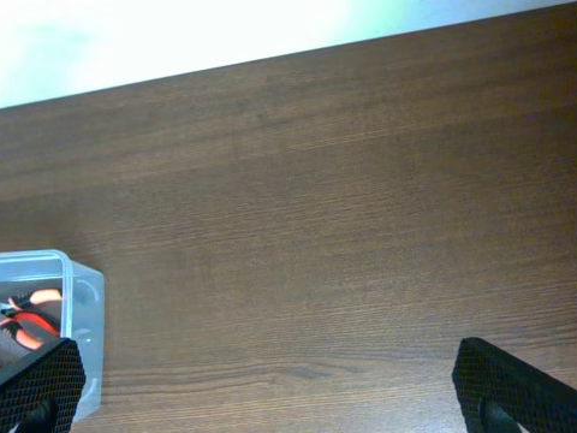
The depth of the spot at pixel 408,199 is 48.7 centimeters.
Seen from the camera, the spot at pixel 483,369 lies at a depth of 8.5 centimeters.
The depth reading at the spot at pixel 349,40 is 54.7 centimeters.
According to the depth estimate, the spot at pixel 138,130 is 52.9 centimeters from the camera.
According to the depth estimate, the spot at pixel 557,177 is 48.6 centimeters from the camera.
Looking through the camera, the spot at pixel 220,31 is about 49.2 centimeters away.
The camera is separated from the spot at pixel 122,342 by 45.6 centimeters.
